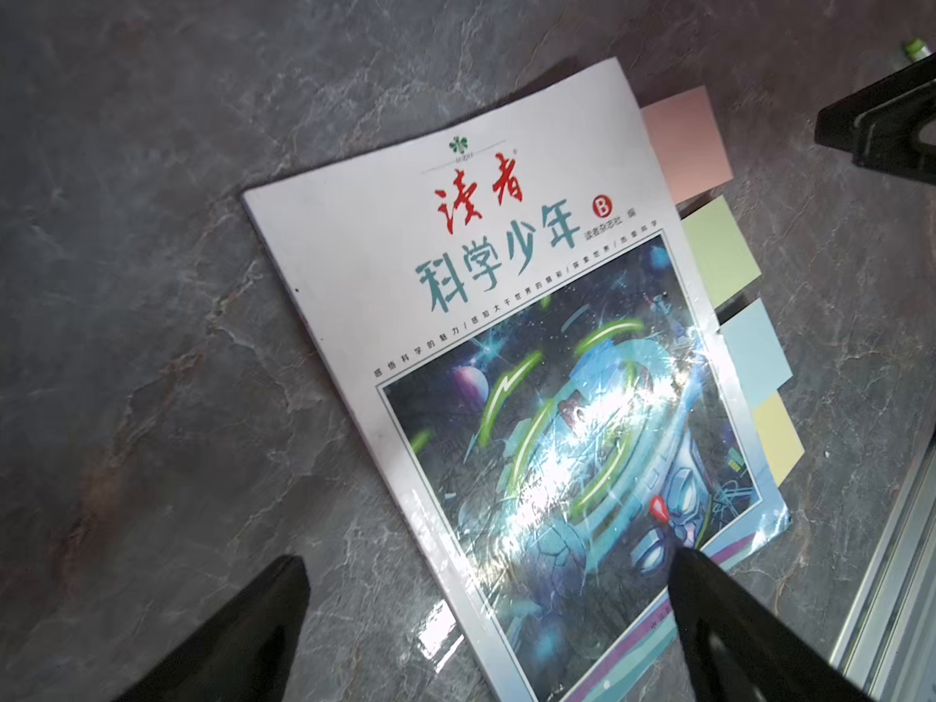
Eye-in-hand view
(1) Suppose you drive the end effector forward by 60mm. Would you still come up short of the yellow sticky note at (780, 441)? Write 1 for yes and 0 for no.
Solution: 1
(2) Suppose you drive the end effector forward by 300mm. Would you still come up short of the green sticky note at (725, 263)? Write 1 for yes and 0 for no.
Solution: 0
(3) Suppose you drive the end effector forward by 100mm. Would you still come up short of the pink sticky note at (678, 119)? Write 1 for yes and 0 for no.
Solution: 1
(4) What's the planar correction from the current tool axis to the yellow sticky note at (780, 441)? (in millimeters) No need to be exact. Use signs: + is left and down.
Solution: -187, 77
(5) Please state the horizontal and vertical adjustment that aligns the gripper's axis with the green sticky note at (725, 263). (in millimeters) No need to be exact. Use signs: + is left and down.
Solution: -144, -22
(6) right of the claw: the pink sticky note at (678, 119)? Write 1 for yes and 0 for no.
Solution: 1
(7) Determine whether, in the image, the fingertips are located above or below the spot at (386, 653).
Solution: above
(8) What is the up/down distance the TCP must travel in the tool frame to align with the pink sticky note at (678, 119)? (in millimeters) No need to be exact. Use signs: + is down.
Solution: -95
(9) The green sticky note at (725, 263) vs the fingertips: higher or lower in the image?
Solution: higher
